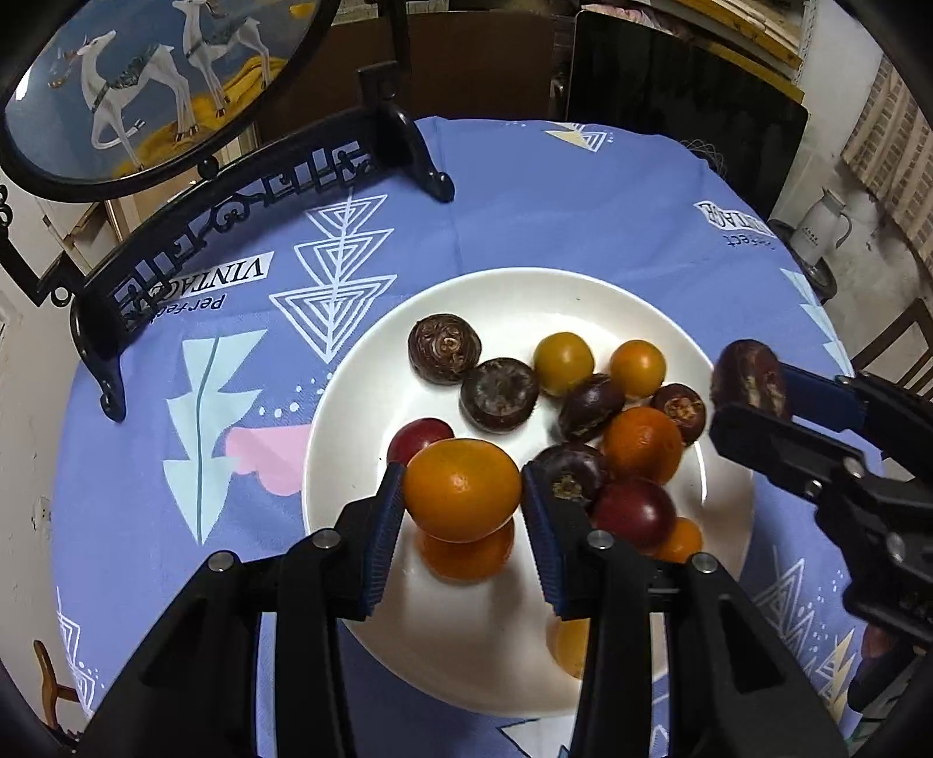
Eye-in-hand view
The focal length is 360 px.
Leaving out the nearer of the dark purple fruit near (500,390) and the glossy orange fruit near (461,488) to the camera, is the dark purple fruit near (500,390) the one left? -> yes
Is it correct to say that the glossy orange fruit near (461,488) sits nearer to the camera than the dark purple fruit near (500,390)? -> yes
